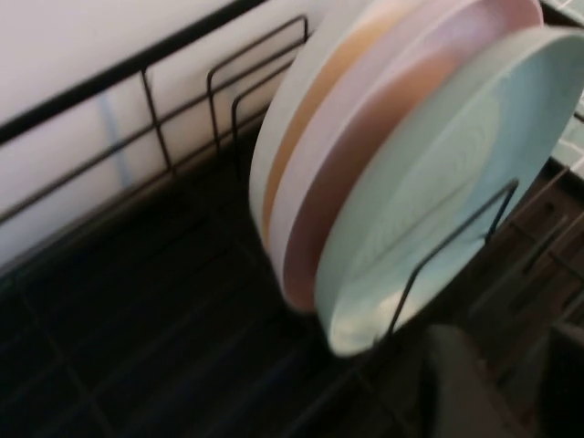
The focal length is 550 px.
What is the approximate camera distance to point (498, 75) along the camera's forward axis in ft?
0.68

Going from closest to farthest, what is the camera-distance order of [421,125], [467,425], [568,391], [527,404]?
1. [467,425]
2. [568,391]
3. [421,125]
4. [527,404]

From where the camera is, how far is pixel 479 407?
0.08 m

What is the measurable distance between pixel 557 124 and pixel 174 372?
0.875 feet

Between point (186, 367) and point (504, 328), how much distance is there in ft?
0.68

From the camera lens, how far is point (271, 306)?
1.224 ft

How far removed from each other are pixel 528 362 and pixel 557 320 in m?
0.03

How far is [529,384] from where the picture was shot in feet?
1.13

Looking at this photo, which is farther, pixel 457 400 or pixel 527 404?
pixel 527 404

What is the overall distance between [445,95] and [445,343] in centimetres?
13.1

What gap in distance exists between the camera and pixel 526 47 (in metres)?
0.21

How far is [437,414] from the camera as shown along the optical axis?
8.2 centimetres

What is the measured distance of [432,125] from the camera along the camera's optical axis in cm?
20.7

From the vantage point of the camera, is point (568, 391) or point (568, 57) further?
point (568, 57)

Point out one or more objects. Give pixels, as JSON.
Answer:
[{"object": "plate", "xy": [455, 172]}]

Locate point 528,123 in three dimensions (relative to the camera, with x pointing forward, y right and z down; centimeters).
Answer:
(29.7, 12.4, -5.4)

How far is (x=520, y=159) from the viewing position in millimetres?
316

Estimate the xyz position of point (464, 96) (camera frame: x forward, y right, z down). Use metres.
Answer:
(0.205, 0.063, -0.047)
